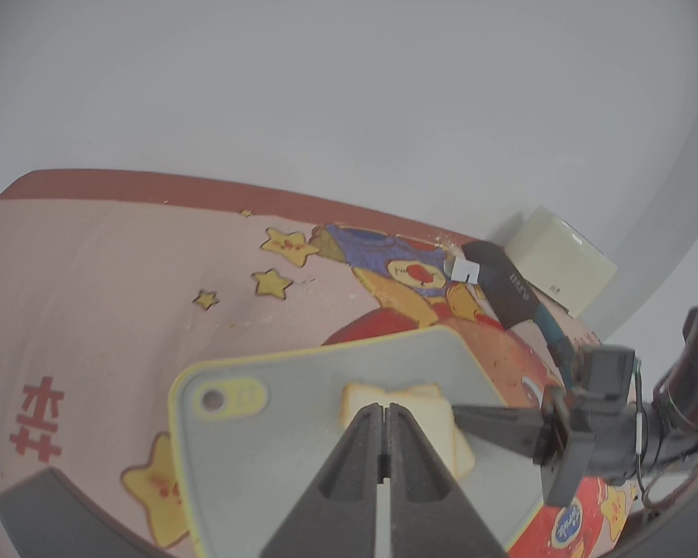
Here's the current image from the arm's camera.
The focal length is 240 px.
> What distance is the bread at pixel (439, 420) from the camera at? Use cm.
Estimated at 13.0 centimetres.
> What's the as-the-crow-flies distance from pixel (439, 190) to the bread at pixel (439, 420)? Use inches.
Around 16.6 inches, point to point.
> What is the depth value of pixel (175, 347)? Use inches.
Roughly 5.4 inches from the viewpoint.
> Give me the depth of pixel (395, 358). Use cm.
The camera is 18.7 centimetres from pixel (395, 358).
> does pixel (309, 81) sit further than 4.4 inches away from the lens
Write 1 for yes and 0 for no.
1
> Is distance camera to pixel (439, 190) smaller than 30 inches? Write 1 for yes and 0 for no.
1
